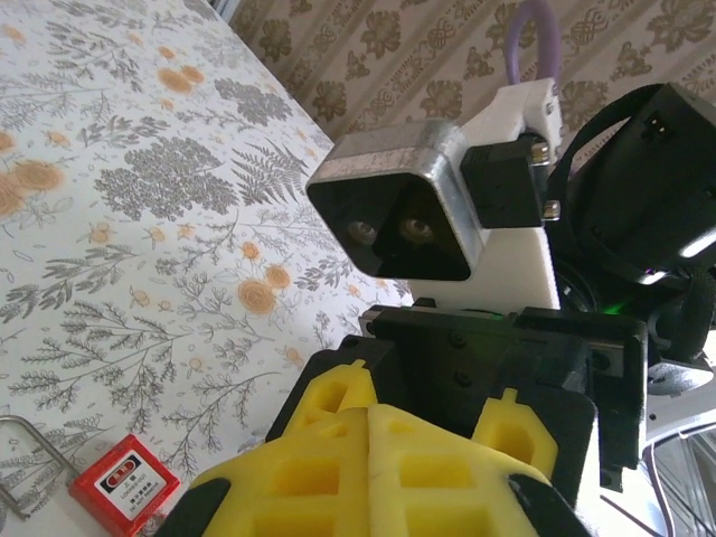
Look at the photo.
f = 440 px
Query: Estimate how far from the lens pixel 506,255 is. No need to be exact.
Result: Somewhere near 13 centimetres.
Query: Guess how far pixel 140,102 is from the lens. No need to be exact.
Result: Looks like 47 centimetres.
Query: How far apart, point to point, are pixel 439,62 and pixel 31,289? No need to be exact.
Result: 59 centimetres or so.
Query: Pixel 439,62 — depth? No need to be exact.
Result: Close to 65 centimetres.
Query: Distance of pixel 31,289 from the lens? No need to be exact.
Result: About 30 centimetres.
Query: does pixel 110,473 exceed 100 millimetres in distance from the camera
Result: yes
